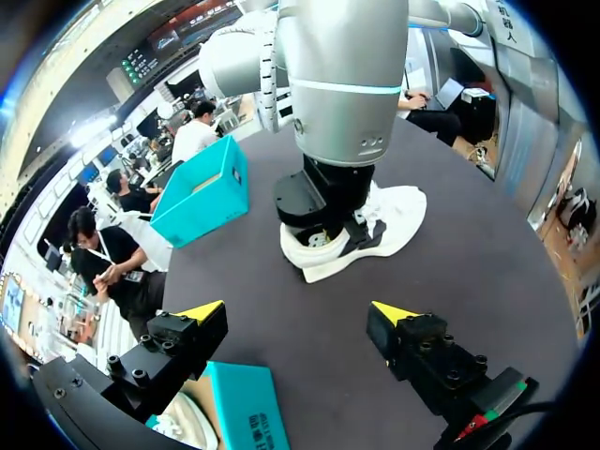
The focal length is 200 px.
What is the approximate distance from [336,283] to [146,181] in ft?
8.443

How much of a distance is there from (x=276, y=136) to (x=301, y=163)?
338mm

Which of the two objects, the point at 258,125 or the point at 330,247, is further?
the point at 258,125

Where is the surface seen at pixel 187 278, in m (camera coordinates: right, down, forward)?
(-0.309, 0.139, 0.485)

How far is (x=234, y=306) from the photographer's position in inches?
15.11

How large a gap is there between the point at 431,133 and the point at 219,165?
1317 mm

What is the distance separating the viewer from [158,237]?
2.391m

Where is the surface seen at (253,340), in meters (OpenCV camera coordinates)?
(-0.083, 0.208, 0.323)

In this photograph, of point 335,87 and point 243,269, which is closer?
point 335,87

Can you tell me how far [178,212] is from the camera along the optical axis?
1.603ft

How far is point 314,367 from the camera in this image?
0.262 m

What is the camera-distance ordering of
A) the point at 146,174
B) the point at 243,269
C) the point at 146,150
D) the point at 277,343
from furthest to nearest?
1. the point at 146,150
2. the point at 146,174
3. the point at 243,269
4. the point at 277,343

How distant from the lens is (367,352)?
0.250 m

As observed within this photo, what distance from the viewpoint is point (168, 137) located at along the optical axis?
4.354 meters

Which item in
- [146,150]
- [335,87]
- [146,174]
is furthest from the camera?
[146,150]

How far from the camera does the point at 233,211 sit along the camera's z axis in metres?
0.542

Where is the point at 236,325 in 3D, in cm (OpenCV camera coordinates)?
(-12.4, 19.4, 35.4)

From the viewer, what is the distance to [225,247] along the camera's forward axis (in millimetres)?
504

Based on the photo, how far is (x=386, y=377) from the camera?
21.2 cm

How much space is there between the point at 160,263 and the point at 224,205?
84.37 inches

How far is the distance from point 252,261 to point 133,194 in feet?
6.310

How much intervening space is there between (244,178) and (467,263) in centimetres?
66.4

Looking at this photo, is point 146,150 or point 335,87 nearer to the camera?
point 335,87
